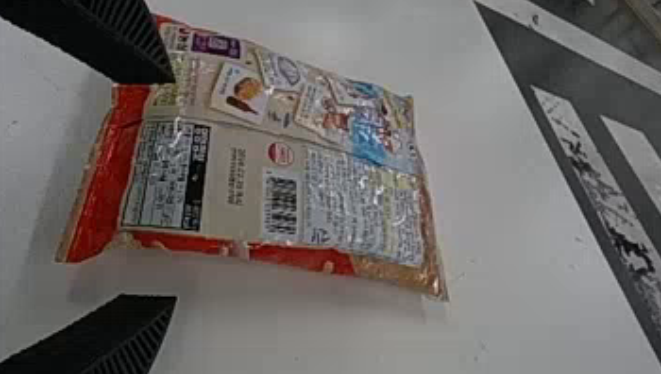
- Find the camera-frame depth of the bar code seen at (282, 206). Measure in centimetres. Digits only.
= 22
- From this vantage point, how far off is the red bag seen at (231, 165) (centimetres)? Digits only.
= 21
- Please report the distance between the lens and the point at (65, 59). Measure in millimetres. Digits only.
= 250
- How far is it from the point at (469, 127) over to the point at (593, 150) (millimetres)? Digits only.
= 2602
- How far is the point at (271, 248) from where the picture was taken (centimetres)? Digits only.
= 21
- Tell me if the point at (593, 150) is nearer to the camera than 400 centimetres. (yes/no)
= Yes.
